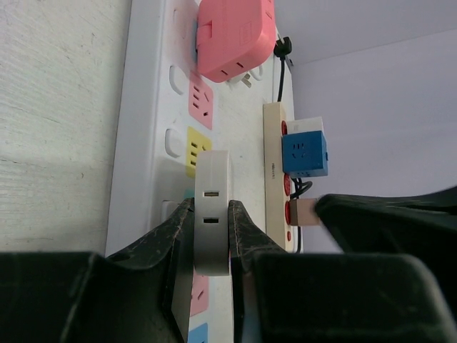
Operator: If the gripper's fingertips are the origin and the axes are the camera's (x forward, y right, z up), what are the pink adapter's coordinates in centimetres?
Robot: (2.4, 1.4, 10.7)
Operator: How many centimetres is the beige power strip from the camera along each axis? The axes are x forward, y right, z up; give signed x, y, z.
Robot: (41.6, 8.3, -8.3)
